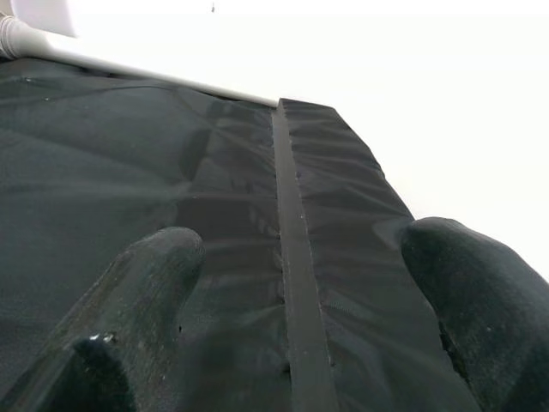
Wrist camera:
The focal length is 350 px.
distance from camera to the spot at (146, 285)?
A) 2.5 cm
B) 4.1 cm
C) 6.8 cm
C) 6.8 cm

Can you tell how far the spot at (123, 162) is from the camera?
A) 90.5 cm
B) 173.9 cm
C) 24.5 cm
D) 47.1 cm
C) 24.5 cm

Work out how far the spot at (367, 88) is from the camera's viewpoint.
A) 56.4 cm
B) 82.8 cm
A) 56.4 cm

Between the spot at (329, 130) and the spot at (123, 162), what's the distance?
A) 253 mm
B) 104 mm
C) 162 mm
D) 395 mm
A) 253 mm

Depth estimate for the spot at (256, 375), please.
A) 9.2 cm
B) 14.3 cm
B) 14.3 cm

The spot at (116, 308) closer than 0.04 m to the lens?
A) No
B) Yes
A) No

